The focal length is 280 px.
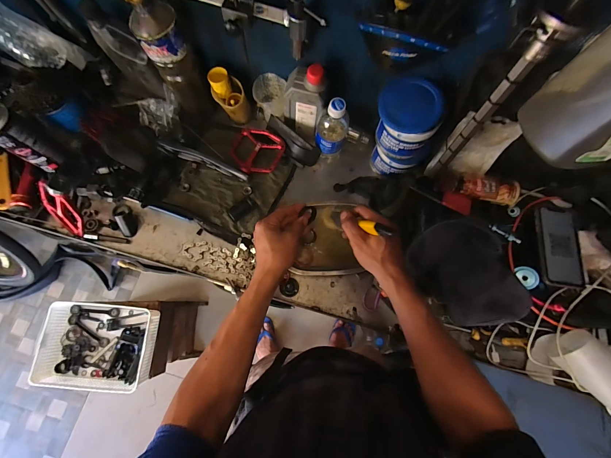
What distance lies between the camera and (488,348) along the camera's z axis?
54.2 cm

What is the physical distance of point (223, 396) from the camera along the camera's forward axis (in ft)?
1.192

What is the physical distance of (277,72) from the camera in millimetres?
556

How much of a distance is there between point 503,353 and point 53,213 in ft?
3.151

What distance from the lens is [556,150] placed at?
0.589 feet

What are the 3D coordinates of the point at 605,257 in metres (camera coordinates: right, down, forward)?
(0.539, 0.052, 0.506)

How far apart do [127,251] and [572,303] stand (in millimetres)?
854

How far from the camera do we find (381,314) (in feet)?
1.830

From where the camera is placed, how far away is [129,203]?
620mm

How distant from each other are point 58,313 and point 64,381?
0.710 ft

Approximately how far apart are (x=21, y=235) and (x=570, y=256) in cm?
201.4

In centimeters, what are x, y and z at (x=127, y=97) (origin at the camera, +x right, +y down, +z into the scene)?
(-43.7, -32.3, 69.3)

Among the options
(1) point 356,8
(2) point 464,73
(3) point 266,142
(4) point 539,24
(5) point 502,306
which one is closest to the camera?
(4) point 539,24

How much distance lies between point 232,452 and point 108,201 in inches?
21.68

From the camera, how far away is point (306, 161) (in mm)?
633

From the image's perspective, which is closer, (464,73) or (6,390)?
(464,73)

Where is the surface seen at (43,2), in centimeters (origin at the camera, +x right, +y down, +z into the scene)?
(-50.5, -43.6, 54.1)

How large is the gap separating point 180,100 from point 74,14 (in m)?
0.242

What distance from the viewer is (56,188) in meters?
0.520

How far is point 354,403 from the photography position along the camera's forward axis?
14.04 inches

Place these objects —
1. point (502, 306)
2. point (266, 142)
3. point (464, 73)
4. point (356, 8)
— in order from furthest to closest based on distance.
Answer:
point (266, 142) → point (502, 306) → point (464, 73) → point (356, 8)

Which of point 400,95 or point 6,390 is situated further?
point 6,390
